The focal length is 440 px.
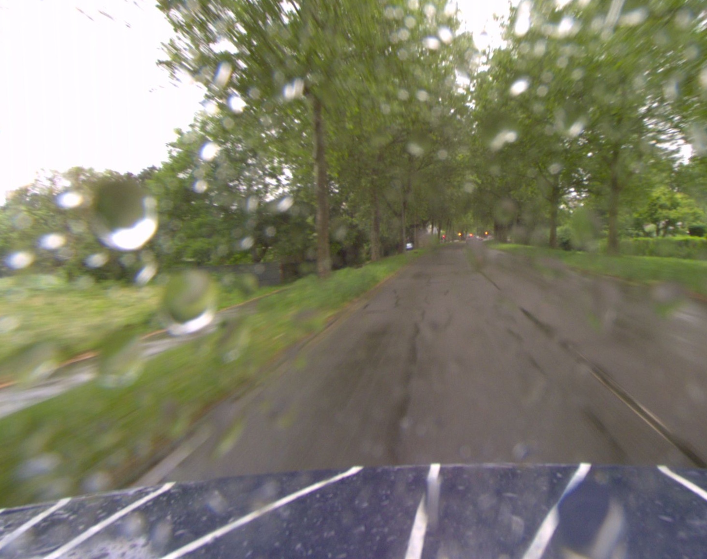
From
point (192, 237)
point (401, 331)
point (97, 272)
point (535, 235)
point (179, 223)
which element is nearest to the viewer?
point (401, 331)

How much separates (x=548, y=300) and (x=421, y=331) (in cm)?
398

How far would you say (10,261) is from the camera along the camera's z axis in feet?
211

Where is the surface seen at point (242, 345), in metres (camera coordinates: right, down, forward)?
(-1.59, 0.99, 7.33)

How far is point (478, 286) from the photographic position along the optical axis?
44.0ft

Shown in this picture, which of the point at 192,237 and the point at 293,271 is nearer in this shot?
the point at 192,237

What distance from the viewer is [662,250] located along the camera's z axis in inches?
1356

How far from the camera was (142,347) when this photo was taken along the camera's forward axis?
16495 mm

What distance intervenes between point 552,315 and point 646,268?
6.42 meters

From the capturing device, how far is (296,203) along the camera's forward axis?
33.0m

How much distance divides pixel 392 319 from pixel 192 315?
12.4 meters

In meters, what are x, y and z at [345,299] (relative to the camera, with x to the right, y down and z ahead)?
(-0.06, 0.43, 10.11)

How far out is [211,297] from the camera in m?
23.3

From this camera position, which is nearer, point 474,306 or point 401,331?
point 401,331

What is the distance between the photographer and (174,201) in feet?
105

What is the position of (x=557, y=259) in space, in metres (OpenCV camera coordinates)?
(10.40, -0.98, 20.89)

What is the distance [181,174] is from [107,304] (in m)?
13.2

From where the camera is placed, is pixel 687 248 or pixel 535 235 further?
pixel 535 235

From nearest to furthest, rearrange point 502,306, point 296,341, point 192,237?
point 296,341, point 502,306, point 192,237

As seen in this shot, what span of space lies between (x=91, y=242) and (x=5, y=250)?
43.3 m

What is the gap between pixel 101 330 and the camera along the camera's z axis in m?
16.5

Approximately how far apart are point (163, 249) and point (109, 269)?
506 cm

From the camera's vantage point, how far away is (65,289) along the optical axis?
3052 centimetres
